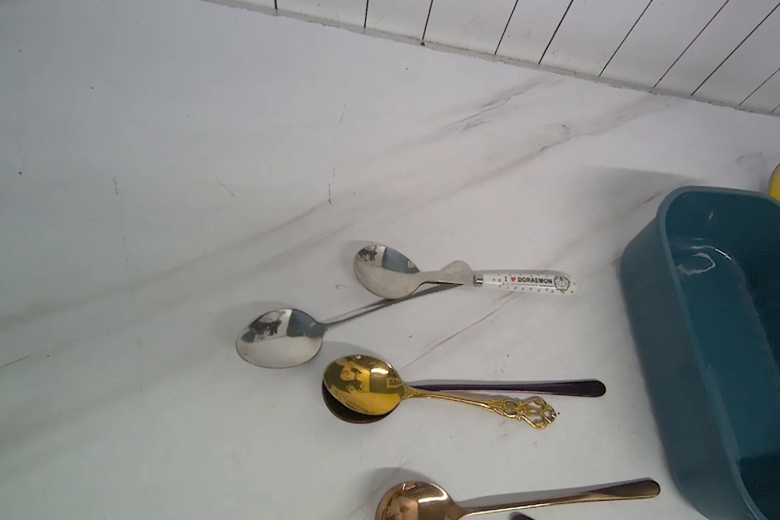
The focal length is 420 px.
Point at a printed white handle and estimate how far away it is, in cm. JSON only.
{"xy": [552, 283], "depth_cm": 33.4}
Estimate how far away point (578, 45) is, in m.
0.418
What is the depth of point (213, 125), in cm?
30.7
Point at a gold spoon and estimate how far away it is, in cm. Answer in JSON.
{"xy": [417, 516], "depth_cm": 24.8}
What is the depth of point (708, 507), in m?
0.288
